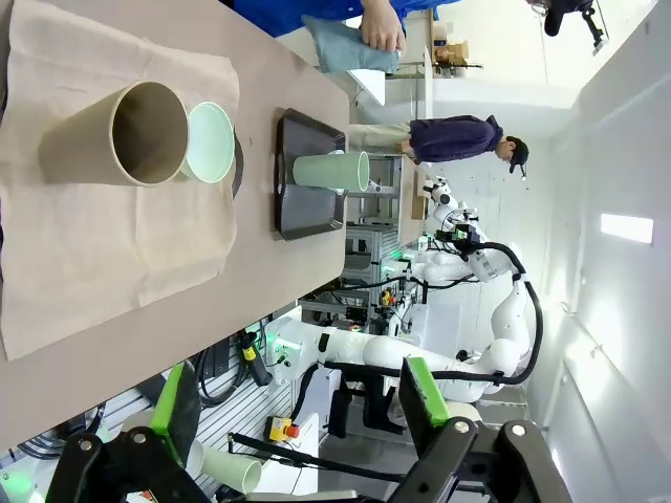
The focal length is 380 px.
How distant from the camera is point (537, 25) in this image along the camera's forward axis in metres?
3.676

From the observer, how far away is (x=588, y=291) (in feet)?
10.436

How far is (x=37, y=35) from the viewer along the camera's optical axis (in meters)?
0.252

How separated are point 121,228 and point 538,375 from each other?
17.845 ft

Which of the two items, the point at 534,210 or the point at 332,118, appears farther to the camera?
the point at 534,210

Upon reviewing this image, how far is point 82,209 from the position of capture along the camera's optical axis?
367mm

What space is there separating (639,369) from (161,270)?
2861 mm

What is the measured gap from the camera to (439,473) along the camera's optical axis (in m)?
0.083

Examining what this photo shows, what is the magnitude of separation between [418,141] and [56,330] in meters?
2.666

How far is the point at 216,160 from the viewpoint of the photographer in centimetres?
51.6

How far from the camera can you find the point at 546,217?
15.656ft

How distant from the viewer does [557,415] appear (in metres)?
3.464

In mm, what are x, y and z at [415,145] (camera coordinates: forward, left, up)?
(2661, -646, 841)

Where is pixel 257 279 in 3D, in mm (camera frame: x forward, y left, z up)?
(762, 142, -40)

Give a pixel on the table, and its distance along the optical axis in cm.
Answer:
(283, 266), 86.1 cm

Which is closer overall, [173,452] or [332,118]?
[173,452]

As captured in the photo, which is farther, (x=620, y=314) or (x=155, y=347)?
(x=620, y=314)

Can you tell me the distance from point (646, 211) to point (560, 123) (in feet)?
7.637
